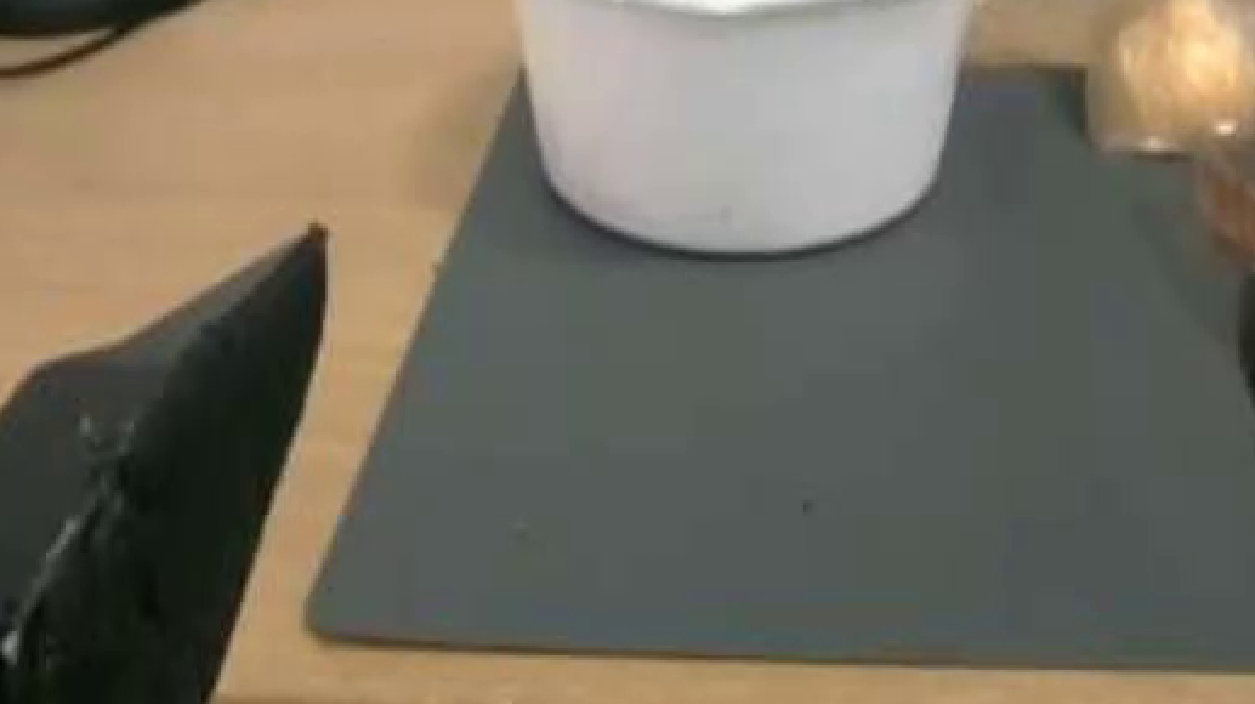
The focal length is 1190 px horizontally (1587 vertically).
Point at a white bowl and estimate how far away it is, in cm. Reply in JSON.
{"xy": [739, 13], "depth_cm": 44.2}
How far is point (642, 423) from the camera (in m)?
0.41
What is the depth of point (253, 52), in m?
0.71
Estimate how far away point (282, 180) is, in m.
0.57
